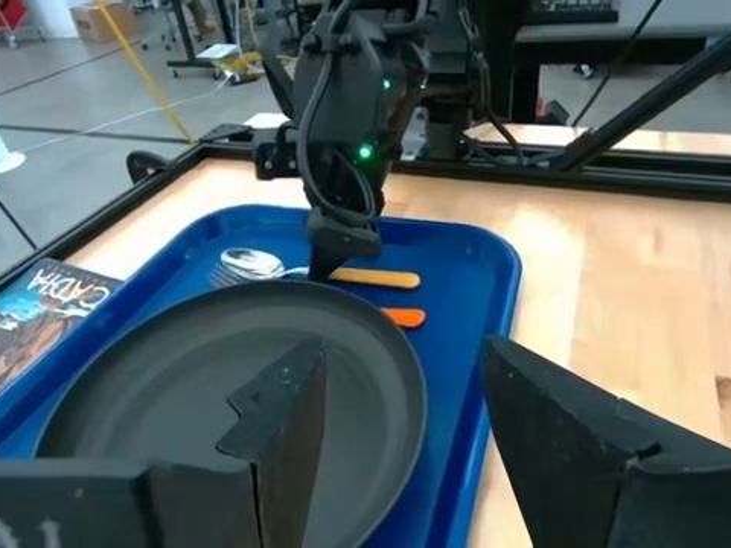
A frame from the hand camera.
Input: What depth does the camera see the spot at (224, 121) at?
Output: It's 360.8 cm away.
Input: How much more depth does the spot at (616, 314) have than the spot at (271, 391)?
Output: The spot at (616, 314) sits 32.4 cm further back.
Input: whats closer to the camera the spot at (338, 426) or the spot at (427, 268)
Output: The spot at (338, 426) sits closer.
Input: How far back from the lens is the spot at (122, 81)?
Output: Close to 484.0 cm.
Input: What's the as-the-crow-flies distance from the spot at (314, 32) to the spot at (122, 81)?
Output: That's roughly 541.3 cm.
